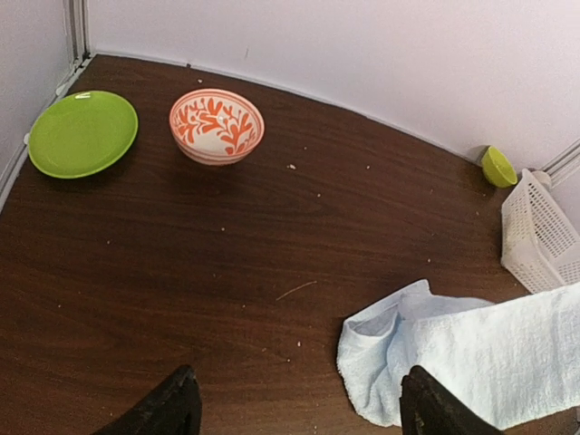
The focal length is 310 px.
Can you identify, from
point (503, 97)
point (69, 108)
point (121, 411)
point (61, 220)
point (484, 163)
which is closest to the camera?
point (121, 411)

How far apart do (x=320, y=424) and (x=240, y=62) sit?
0.548 m

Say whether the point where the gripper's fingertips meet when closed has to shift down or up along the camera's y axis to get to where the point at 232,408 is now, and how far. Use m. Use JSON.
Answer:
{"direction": "down", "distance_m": 0.122}

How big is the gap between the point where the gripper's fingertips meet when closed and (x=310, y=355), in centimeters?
23.2

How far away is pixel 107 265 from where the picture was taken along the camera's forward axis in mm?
269

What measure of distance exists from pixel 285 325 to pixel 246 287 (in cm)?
5.8

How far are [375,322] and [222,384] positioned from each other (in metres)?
0.192

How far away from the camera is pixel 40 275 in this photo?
9.18 inches

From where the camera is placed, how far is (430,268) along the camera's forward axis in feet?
1.423

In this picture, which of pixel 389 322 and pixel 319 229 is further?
pixel 319 229

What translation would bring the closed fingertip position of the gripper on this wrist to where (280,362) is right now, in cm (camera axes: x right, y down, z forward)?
(-1.9, 8.8, 20.0)

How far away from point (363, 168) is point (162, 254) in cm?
33.2

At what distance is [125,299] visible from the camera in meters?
0.263

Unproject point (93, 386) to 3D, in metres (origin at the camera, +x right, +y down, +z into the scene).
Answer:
(-0.189, 0.148, 0.212)

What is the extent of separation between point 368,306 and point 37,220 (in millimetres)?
406

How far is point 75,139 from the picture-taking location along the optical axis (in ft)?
1.002

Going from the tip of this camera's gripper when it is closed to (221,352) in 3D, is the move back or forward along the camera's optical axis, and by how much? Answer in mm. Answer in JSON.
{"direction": "forward", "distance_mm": 184}

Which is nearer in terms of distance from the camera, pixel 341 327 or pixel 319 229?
pixel 341 327

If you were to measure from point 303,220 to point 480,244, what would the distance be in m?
0.373

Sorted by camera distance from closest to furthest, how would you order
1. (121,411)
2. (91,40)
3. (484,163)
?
(121,411) → (91,40) → (484,163)

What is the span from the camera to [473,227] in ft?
1.747

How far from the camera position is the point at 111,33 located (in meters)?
0.388

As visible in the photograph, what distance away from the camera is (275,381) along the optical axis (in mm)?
282

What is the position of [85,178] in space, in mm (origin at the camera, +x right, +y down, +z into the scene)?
(-251, -56, 299)

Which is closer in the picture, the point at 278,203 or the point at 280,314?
the point at 280,314

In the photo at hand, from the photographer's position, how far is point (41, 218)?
256 mm

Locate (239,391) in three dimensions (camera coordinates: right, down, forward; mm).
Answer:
(-57, 160, 265)
